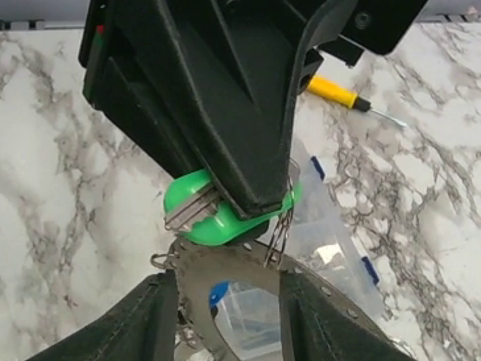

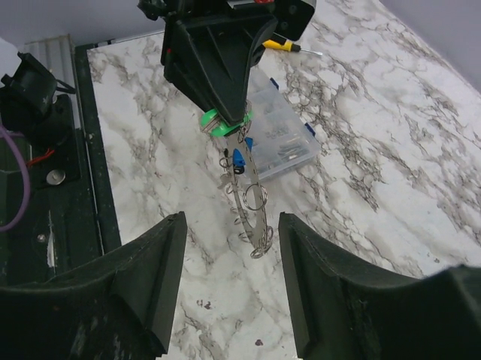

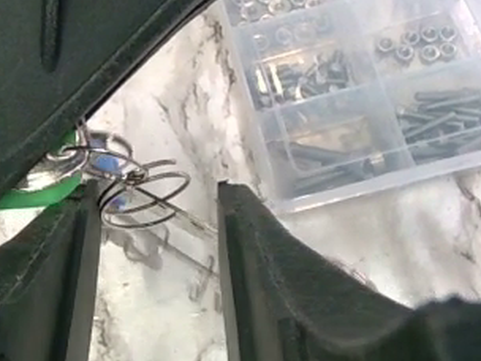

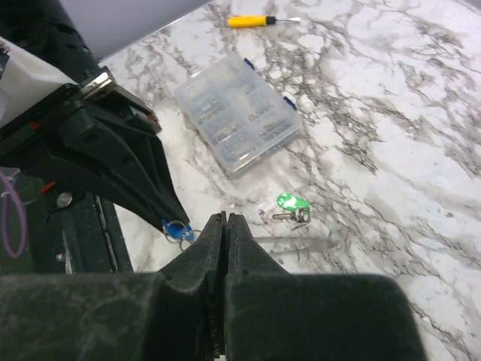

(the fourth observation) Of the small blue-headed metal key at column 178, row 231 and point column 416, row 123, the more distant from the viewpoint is point column 416, row 123.
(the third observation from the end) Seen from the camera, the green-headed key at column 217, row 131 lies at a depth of 22 centimetres.
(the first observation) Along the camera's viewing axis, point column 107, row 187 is 51 centimetres out.
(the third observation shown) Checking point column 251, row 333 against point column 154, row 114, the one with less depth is point column 251, row 333.
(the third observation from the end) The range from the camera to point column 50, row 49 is 64 centimetres.
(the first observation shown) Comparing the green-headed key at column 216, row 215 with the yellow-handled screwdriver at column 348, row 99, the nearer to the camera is the green-headed key.
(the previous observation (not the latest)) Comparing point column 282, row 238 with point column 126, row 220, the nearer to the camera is point column 282, row 238.
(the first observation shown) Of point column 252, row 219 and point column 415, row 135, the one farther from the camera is point column 415, row 135.
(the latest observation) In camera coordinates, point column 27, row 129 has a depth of 16 centimetres.
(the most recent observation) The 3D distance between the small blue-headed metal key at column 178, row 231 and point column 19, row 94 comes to 14 centimetres.
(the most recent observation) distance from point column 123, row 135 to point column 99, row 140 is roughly 4 centimetres
